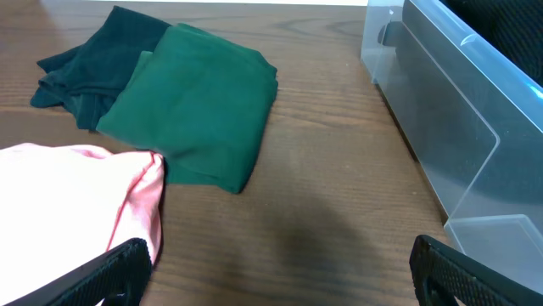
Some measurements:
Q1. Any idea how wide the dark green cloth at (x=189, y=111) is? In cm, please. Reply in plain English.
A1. The real-world width of the dark green cloth at (x=189, y=111) is close to 12.4 cm.

